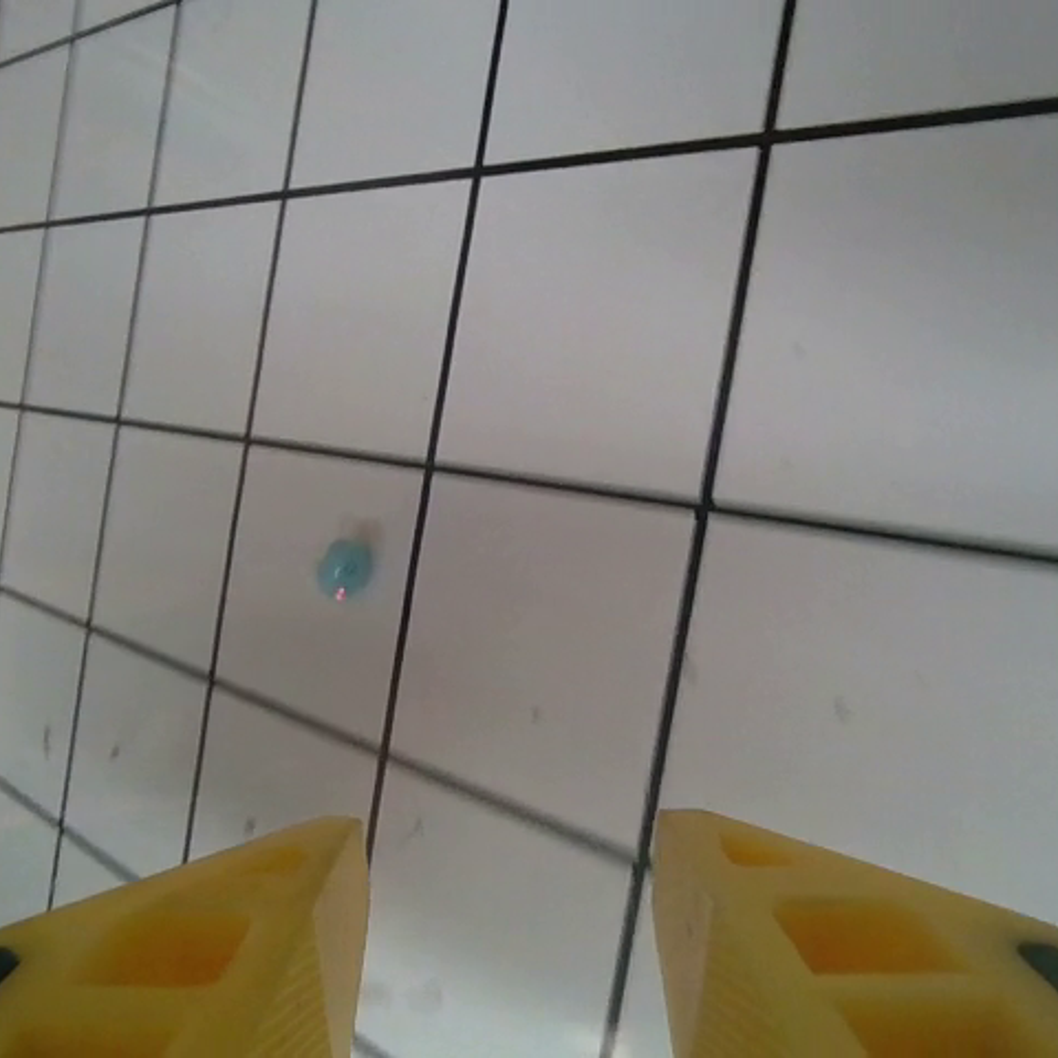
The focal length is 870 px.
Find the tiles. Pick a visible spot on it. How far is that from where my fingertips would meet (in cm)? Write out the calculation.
Where the fingertips would meet: at (510, 859), depth: about 9.3 cm
Tiles: at (887, 333), depth: about 21.0 cm
Forward = object depth - fingertip depth = 21.0 - 9.3 = 11.7 cm
Right of the fingertips: about 9.4 cm
Down from the fingertips: about -8.4 cm
Straight-line distance = sqrt(forward^2 + right^2 + down^2) = sqrt(11.7^2 + 9.4^2 + (-8.4)^2) = 17.2 cm
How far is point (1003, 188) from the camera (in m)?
0.197
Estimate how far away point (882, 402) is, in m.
0.210
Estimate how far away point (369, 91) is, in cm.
32.5
